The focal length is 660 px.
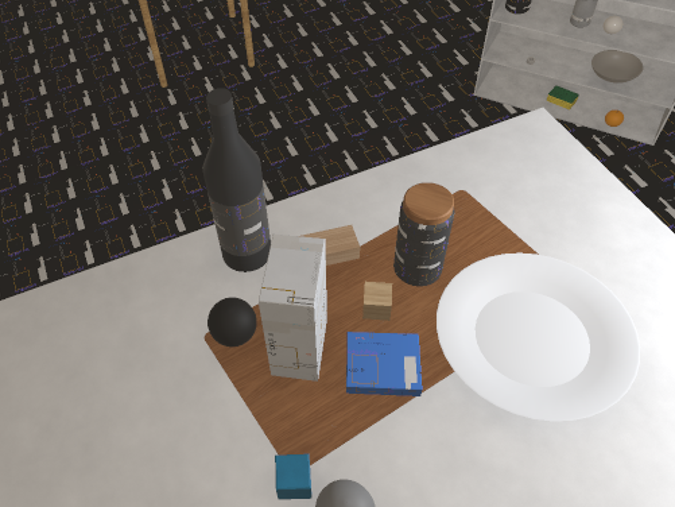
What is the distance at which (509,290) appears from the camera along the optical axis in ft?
3.110

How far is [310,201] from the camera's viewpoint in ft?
3.457

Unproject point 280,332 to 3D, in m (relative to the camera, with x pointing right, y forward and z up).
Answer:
(-0.067, 0.774, -0.093)

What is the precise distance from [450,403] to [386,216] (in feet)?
1.027

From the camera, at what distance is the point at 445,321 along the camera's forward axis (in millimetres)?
901

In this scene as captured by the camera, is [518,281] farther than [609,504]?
Yes

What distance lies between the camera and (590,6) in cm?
224.5

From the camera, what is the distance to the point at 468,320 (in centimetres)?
91.6

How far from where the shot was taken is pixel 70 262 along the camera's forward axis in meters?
2.143

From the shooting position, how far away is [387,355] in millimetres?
868

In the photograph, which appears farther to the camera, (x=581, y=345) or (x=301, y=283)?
(x=581, y=345)

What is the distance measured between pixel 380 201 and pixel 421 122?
156.1 cm

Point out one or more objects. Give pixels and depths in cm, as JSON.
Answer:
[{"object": "ball", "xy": [232, 321], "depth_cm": 84.8}, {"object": "box", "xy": [294, 306], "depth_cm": 72.5}, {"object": "block", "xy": [377, 301], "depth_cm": 89.8}, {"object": "bottle", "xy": [235, 189], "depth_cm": 82.6}]

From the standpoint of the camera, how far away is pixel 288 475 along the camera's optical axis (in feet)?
2.473

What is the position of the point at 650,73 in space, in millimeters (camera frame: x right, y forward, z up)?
(1066, 2422, 621)

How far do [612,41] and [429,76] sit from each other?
2.222 feet

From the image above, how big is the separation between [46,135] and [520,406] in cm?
227.9

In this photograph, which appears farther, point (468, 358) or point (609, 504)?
point (468, 358)
